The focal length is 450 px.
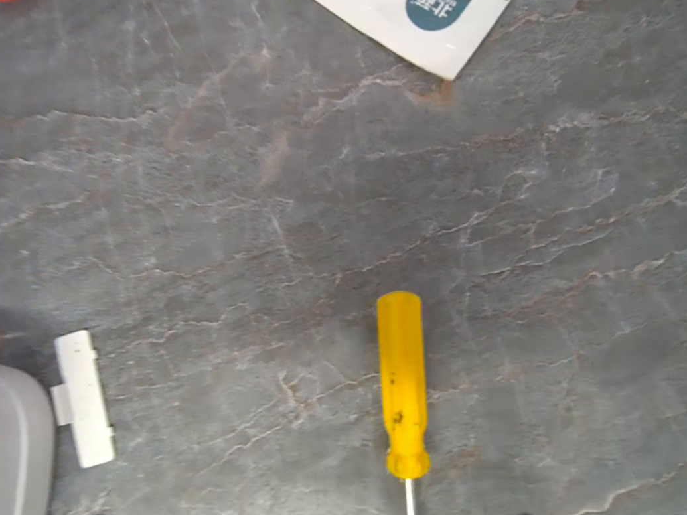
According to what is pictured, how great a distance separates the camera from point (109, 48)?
0.22 meters

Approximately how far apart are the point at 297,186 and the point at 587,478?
16.6 cm

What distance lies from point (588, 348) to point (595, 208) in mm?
55

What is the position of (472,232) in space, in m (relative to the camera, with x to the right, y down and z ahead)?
(0.054, -0.009, 0.199)

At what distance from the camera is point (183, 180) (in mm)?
207

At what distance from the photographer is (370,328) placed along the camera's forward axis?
19.5 centimetres

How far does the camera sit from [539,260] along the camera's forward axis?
197 millimetres

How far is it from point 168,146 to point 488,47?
0.492 feet

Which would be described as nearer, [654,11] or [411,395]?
[411,395]

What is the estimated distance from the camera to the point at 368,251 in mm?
200

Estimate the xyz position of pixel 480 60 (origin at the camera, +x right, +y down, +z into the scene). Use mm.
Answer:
(59, -79, 208)

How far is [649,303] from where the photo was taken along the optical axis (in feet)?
0.63

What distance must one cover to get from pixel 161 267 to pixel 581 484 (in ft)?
0.65

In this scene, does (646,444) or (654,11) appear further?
(654,11)

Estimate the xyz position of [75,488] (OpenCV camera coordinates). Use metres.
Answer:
(-0.125, 0.100, 0.191)

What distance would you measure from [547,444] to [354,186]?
0.425 feet

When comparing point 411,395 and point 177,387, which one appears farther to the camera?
point 177,387

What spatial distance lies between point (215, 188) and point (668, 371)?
0.20 metres

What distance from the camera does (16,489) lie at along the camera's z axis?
0.560 ft

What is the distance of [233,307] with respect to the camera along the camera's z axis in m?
0.20

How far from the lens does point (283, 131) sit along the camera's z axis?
0.684ft
